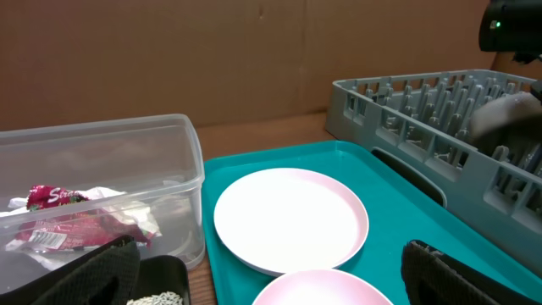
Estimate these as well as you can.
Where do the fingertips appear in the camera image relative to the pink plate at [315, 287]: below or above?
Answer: above
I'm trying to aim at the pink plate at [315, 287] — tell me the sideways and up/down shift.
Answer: right by 0.038 meters / down by 0.134 meters
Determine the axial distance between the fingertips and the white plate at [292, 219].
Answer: 0.208 meters
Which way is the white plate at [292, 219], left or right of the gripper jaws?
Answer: right
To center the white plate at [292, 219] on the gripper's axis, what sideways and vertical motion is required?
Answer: right by 0.027 meters / down by 0.159 meters
